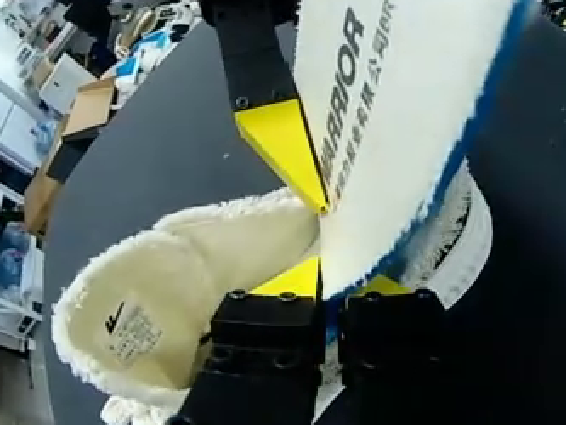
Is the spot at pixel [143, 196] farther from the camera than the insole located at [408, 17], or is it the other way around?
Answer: the spot at pixel [143, 196]
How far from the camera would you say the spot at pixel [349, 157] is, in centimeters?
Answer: 8.1 cm
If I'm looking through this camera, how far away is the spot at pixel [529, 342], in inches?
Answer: 5.1 in
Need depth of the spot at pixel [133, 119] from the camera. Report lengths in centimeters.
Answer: 49.2 cm
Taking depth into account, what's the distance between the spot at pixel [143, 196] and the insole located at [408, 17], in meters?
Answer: 0.375 m
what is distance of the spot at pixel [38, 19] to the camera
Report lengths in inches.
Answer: 132.3 in
